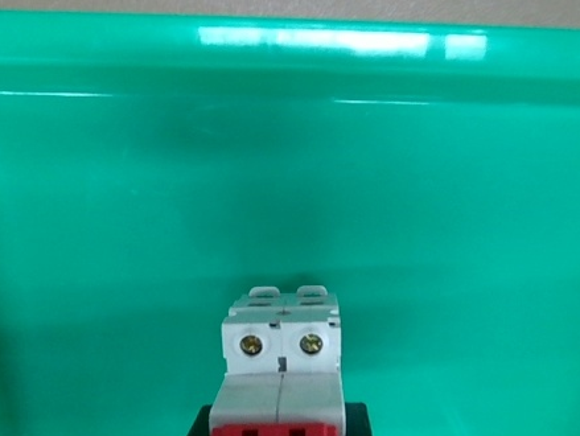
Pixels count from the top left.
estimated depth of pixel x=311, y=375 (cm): 14.9
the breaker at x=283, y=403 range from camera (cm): 13.6
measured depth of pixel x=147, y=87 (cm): 18.2
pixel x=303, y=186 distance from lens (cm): 19.5
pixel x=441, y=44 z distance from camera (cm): 15.5
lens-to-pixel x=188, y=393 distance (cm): 22.1
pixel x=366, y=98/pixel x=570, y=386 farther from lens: pixel x=570, y=386
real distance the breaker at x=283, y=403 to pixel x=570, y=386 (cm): 15.7
